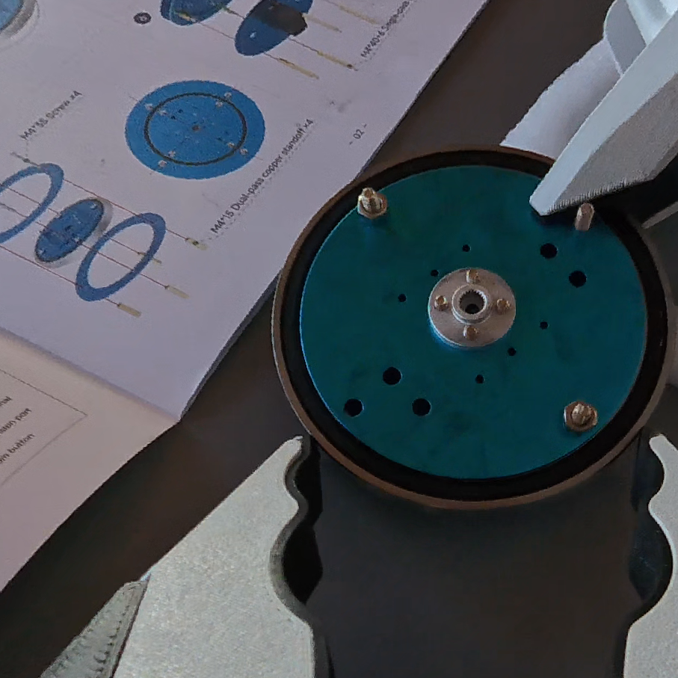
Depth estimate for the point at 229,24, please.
In this image, the depth of the point at 229,24 is roughly 24.2 centimetres.

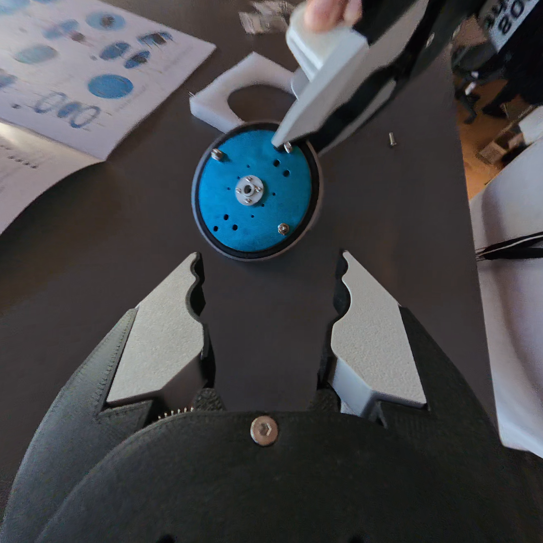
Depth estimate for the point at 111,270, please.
In this image, the depth of the point at 111,270 is roughly 16.2 centimetres.

